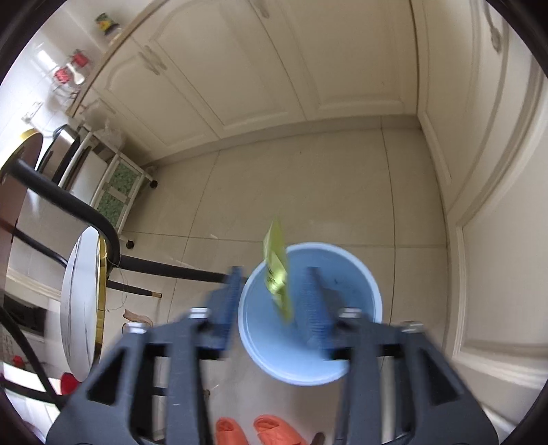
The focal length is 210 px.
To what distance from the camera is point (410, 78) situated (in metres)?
0.45

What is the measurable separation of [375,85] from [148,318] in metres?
1.26

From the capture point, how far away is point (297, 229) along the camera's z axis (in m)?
0.67

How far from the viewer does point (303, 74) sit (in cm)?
55.9

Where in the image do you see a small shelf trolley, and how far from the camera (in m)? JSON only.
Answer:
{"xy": [116, 191], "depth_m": 0.917}

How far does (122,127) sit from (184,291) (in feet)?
3.10

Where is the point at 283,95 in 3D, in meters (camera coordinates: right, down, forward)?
(0.042, -0.442, 0.659)

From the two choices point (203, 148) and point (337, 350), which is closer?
point (337, 350)

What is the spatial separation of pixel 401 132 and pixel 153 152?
1.29 meters

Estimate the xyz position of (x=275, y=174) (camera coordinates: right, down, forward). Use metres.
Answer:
(0.014, -0.176, 0.805)

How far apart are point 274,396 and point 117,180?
121.6 centimetres

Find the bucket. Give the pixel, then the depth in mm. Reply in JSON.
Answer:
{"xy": [349, 274], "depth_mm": 343}

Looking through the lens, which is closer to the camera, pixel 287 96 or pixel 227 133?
pixel 287 96

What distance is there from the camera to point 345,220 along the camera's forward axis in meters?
0.61

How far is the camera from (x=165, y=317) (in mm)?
716

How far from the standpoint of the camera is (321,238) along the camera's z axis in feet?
2.04

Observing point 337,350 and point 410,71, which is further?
point 410,71

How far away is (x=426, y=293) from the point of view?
42.2cm

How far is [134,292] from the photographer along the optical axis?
628 mm

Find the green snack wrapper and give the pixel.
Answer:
[277, 274]
